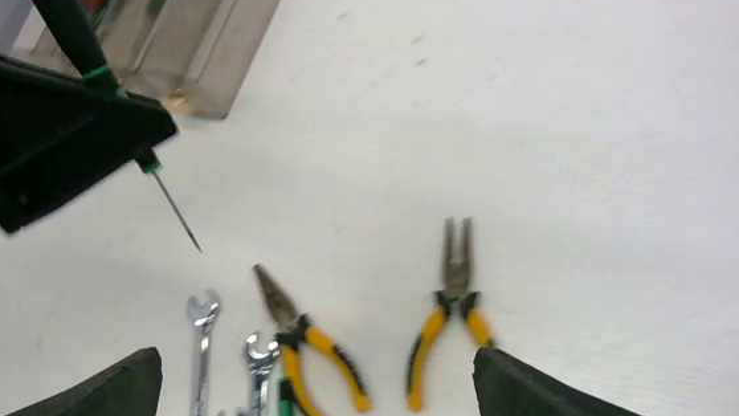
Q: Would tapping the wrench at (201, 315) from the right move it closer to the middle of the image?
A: No.
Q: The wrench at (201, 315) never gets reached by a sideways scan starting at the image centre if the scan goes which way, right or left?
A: Right.
